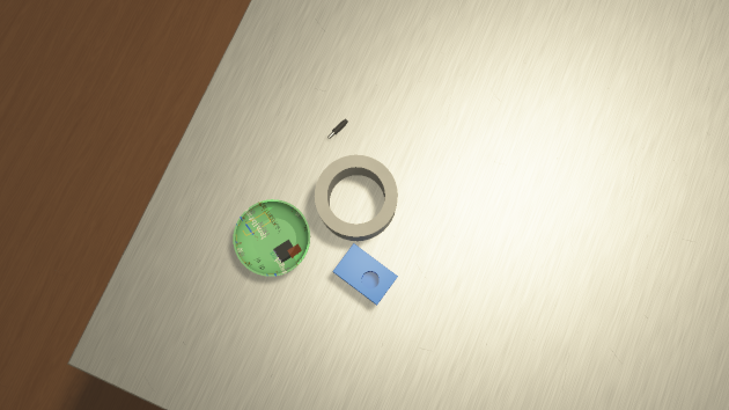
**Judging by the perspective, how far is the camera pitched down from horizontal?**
80 deg

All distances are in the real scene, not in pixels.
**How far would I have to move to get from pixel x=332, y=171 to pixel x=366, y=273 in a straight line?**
142 millimeters

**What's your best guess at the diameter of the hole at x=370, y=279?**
23 millimeters

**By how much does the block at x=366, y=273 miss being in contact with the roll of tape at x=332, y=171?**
6 millimeters

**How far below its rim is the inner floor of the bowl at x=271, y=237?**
24 millimeters

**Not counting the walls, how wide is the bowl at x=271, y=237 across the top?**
97 millimeters

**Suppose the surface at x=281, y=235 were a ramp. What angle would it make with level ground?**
0 deg

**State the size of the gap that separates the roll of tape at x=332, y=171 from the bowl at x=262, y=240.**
18 millimeters

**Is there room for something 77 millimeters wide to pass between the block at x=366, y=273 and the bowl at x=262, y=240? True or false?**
False

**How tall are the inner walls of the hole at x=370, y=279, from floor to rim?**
15 millimeters

